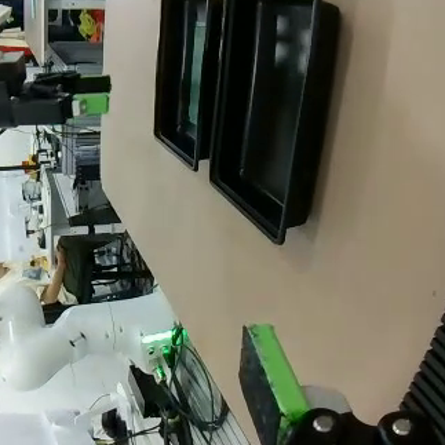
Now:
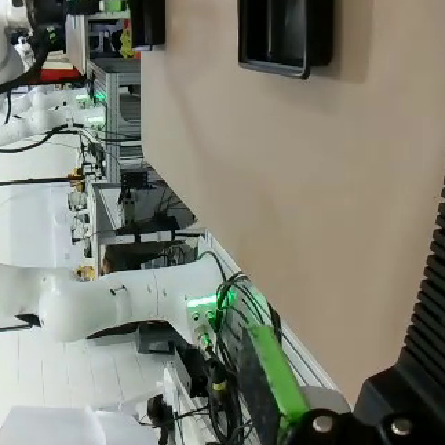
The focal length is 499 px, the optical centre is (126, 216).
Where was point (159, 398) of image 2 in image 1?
[113, 412]
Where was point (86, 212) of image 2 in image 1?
[40, 204]
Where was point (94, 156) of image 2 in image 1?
[49, 143]
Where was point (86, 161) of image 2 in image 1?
[41, 148]
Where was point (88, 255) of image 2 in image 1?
[42, 246]
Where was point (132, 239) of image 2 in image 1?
[87, 230]
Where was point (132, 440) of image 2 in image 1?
out of view
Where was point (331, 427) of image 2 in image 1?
on the gripper
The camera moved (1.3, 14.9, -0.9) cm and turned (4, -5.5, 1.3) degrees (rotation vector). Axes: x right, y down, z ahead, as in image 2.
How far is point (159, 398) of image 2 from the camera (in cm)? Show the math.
In image 1: (113, 412)
Lens distortion: too large to triangulate
Depth by eye ~ 128.8 cm
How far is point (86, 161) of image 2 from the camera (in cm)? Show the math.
In image 1: (41, 148)
Lens distortion: small
Corrected for the turn = (41, 148) rotated by (-4, 5.5, -1.3) degrees = (89, 185)
Disparity in y = 185 - 161 = 24 px
Pixels from centre = 185 - 216 = -31 px
Depth = (focal length * move down - pixels from centre * move ahead) / disparity = (499 * 14.9 - (-31) * (-0.9)) / 24 = (7435.1 - 27.9) / 24 = 7407.2 / 24 = 308.6 cm
